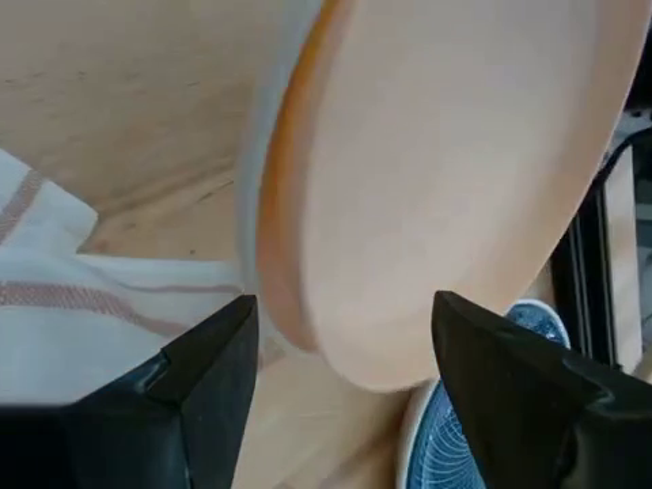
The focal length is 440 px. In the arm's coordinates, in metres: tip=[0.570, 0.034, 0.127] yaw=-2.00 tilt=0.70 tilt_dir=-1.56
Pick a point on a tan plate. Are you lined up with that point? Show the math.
Tan plate: pixel (451, 107)
Where the gripper would land if it went straight down: (292, 304)
Offset right in the image: about 0.075 m
Offset up in the image: about 0.065 m
Image right, in the arm's axes = (cos(yaw), sin(yaw)) = (cos(-2.00), sin(-2.00)) = (-0.416, -0.909)
Image up, in the arm's axes = (-sin(yaw), cos(yaw)) = (0.909, -0.416)
Move = offset right * image right + offset up * image up = 0.075 * (-0.416, -0.909) + 0.065 * (0.909, -0.416) = (0.028, -0.095) m
Goal = tip + move = (0.570, 0.034) + (0.028, -0.095) = (0.598, -0.061) m
Length of the move = sqrt(0.028^2 + (-0.095)^2) = 0.099 m
Lined up (within 0.02 m)? 0.099 >= 0.02, so no
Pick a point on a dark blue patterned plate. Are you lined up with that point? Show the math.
Dark blue patterned plate: pixel (442, 466)
Where the gripper would land if it went straight down: (292, 304)
Offset right in the image: about 0.204 m
Offset up in the image: about -0.167 m
Image right, in the arm's axes = (cos(yaw), sin(yaw)) = (cos(-2.00), sin(-2.00)) = (-0.416, -0.909)
Image up, in the arm's axes = (-sin(yaw), cos(yaw)) = (0.909, -0.416)
Move = offset right * image right + offset up * image up = 0.204 * (-0.416, -0.909) + (-0.167) * (0.909, -0.416) = (-0.237, -0.116) m
Goal = tip + move = (0.570, 0.034) + (-0.237, -0.116) = (0.333, -0.082) m
Length of the move = sqrt((-0.237)^2 + (-0.116)^2) = 0.264 m
Lined up (within 0.02 m)? 0.264 >= 0.02, so no
